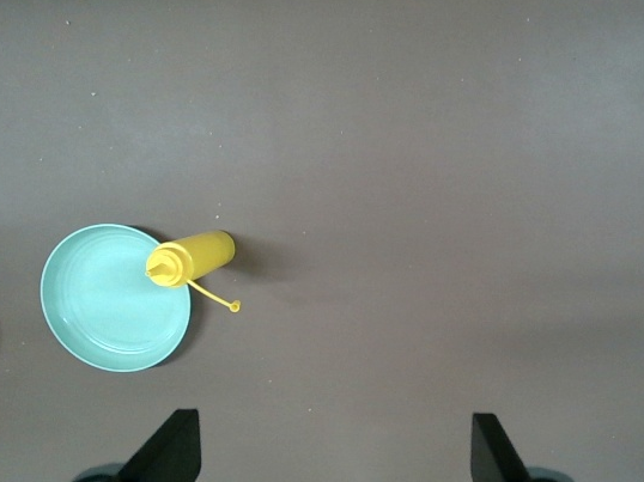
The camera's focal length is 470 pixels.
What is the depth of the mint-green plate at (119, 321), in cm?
60.8
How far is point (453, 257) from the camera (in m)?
0.601
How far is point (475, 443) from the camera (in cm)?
13.9
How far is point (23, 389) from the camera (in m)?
0.652
